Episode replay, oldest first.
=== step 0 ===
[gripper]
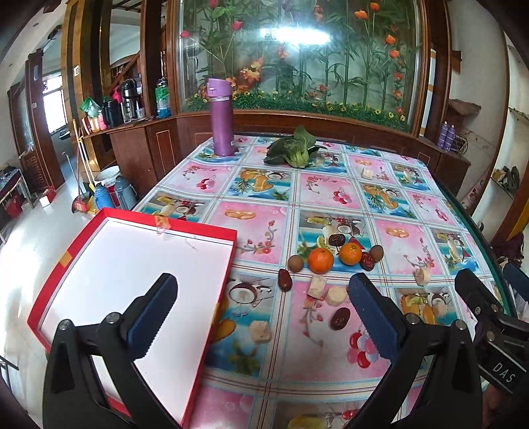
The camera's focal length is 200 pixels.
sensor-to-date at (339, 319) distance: 197 millimetres.
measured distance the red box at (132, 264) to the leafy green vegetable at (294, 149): 411 millimetres.
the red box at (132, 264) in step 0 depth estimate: 242 millimetres.
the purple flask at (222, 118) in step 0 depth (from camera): 493 millimetres.
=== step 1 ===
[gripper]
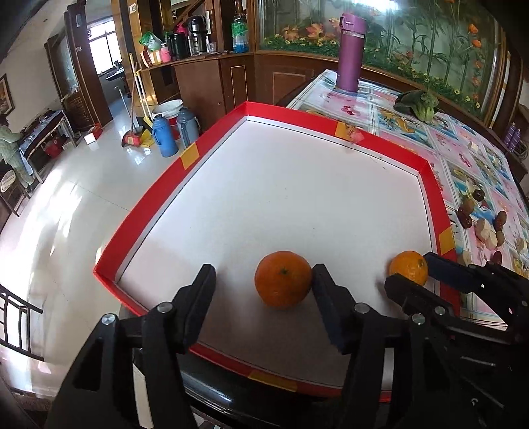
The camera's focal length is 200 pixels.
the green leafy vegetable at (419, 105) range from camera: 322 millimetres.
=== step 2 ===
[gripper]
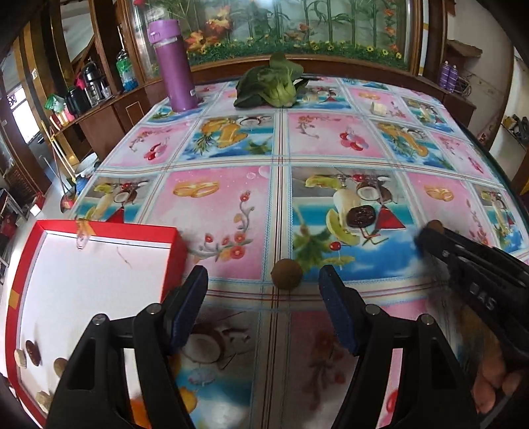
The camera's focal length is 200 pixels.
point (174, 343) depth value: 61 millimetres.
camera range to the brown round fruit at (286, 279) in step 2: 129 millimetres.
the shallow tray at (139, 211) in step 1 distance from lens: 139 millimetres.
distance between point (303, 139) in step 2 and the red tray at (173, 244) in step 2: 205 millimetres.
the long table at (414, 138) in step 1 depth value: 284 millimetres.
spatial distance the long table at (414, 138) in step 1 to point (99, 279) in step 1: 477 millimetres.
